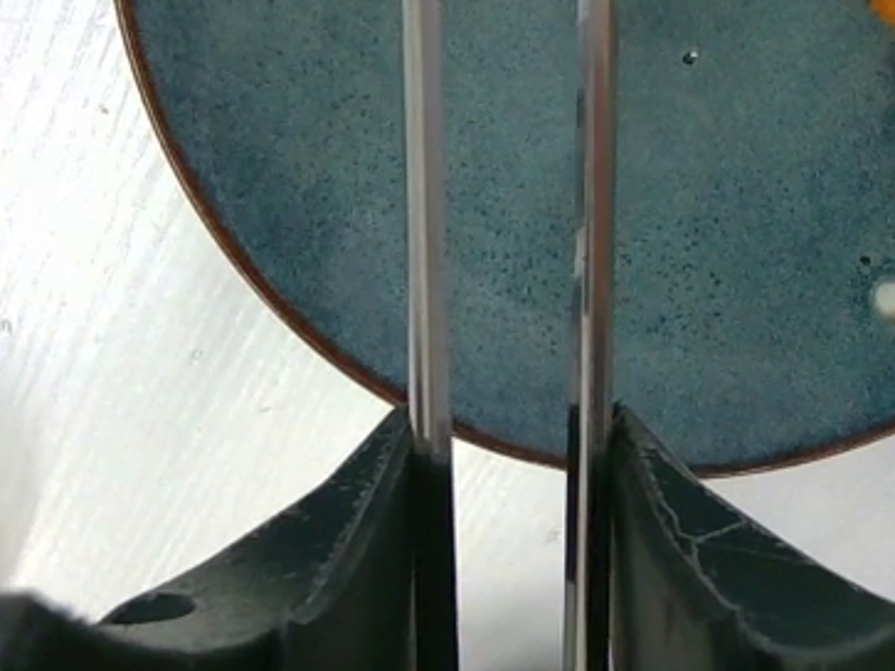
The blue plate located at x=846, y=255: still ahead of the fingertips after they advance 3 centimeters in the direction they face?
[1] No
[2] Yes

2

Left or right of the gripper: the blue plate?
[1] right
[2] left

1

